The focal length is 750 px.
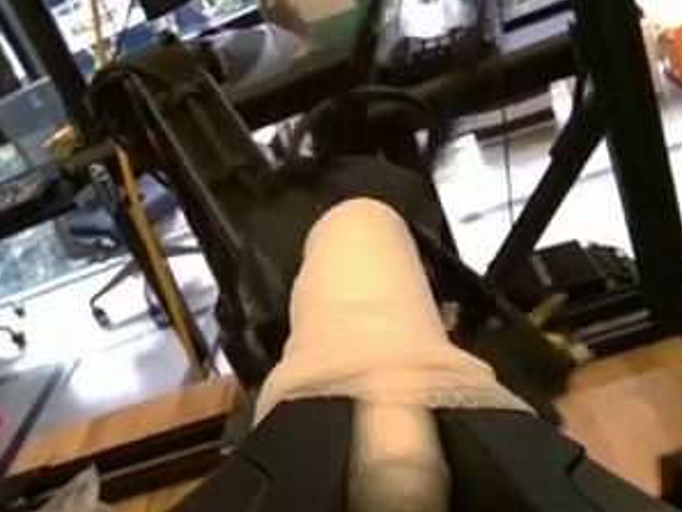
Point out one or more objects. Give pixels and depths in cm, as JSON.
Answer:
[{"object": "roll", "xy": [377, 350], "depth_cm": 10.0}]

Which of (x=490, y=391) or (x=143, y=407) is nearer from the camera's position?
(x=490, y=391)

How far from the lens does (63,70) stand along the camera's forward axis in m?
1.025

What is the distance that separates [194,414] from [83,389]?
6.749 feet

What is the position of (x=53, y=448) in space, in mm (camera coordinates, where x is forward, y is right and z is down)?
(898, -358, 240)

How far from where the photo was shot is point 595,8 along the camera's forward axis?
552mm

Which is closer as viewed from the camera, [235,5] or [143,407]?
[143,407]

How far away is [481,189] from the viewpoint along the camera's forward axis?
2.848 metres

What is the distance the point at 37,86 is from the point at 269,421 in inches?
128.26

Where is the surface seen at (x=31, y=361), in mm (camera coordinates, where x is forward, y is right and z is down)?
(3106, -1336, 454)

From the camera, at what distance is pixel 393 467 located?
0.084m

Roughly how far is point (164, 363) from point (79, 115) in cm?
172.3

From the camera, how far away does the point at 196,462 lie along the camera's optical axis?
0.765m

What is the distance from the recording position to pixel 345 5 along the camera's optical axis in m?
0.931

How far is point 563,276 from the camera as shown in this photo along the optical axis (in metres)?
0.778

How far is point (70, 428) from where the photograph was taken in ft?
3.093

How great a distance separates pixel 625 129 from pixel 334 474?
57.4cm

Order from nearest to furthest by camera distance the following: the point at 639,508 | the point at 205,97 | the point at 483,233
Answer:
the point at 639,508 → the point at 205,97 → the point at 483,233
